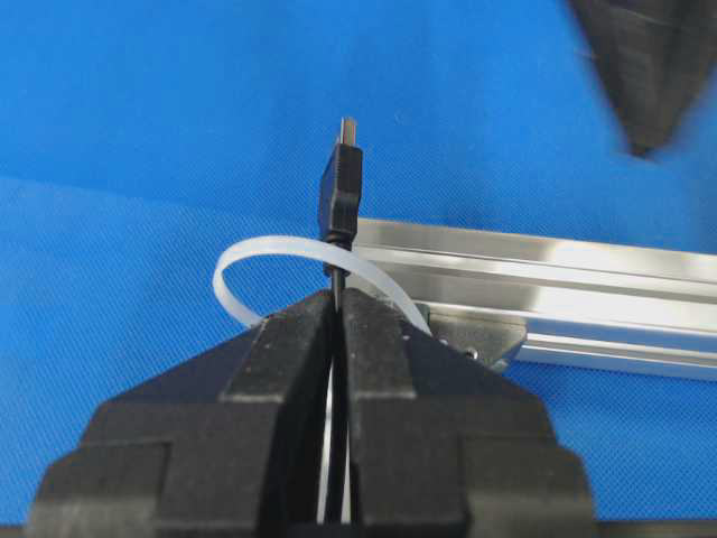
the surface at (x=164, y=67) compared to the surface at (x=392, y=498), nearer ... the surface at (x=392, y=498)
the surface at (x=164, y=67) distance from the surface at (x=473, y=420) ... 25cm
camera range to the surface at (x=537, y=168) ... 26cm
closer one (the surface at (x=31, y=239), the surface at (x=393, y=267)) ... the surface at (x=393, y=267)
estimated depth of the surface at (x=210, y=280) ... 23cm
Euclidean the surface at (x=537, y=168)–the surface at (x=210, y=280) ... 12cm
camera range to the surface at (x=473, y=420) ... 8cm
